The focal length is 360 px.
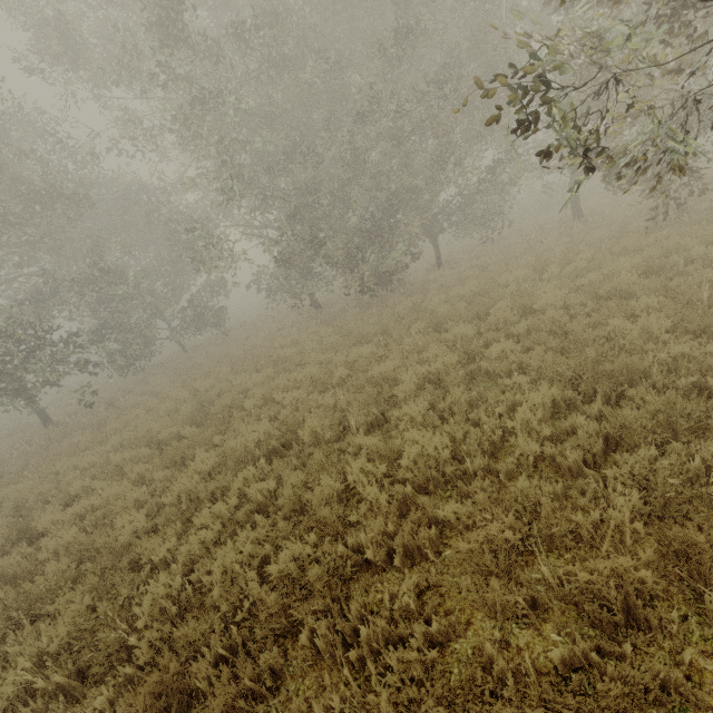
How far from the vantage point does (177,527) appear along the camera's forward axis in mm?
5816

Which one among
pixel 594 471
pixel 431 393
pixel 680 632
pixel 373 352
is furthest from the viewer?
pixel 373 352

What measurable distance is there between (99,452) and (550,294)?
12682mm

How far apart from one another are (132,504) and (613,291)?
407 inches

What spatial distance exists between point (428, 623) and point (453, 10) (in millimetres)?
16913

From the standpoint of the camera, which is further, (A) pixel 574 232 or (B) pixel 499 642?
(A) pixel 574 232

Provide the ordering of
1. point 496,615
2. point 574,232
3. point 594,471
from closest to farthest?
point 496,615 → point 594,471 → point 574,232

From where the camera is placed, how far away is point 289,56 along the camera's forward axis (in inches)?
477

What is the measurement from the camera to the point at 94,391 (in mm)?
13430

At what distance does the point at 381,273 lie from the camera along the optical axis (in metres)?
14.9

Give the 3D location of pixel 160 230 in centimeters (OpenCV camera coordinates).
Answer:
(-1121, -725, 2044)

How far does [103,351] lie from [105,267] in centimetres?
433

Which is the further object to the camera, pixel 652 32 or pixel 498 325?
pixel 498 325

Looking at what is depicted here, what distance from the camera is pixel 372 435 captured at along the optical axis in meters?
6.27

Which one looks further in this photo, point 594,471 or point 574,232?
point 574,232

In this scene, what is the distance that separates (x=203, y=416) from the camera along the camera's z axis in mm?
10812

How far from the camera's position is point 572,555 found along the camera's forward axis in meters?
3.13

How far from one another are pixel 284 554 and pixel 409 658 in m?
1.59

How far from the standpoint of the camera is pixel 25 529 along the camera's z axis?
24.5 feet

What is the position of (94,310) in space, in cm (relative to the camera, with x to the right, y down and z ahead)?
(-1233, -217, 1675)

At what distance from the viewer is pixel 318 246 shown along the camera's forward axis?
13.8 meters

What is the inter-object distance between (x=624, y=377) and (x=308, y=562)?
15.0ft

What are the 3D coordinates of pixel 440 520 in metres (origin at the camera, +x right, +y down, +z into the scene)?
(0.97, 1.90, 4.11)
